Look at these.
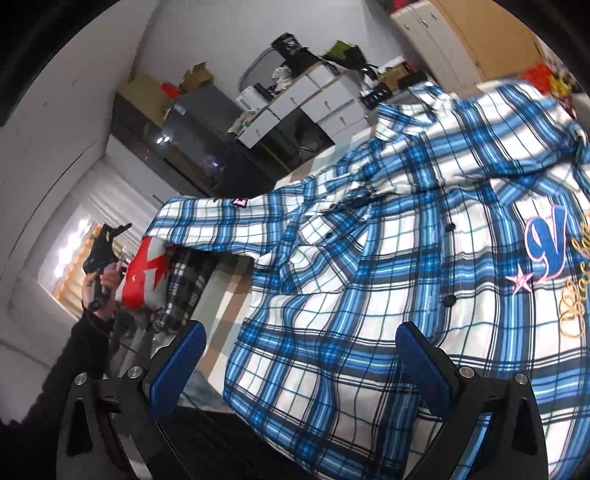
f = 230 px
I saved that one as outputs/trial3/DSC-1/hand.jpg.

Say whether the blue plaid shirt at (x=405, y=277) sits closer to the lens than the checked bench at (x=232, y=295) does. yes
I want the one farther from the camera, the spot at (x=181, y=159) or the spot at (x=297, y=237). spot at (x=181, y=159)
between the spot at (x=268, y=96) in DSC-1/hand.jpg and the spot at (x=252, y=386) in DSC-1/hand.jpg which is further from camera spot at (x=268, y=96) in DSC-1/hand.jpg
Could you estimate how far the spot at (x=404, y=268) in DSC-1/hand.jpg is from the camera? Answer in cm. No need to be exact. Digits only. 22
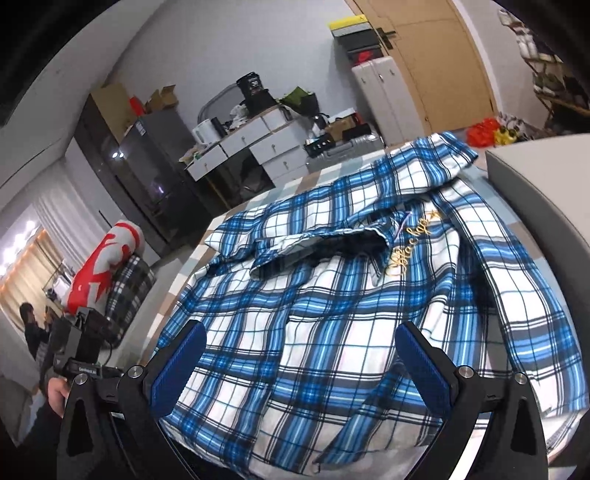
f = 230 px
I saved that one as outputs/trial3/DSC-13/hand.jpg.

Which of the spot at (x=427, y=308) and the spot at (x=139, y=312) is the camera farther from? spot at (x=139, y=312)
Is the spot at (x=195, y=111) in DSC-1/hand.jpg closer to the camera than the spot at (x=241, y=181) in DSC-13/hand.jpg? yes
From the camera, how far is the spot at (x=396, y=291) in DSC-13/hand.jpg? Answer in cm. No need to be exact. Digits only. 22
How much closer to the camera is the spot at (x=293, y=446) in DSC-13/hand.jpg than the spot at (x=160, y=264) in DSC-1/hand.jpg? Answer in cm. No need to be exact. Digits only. 26
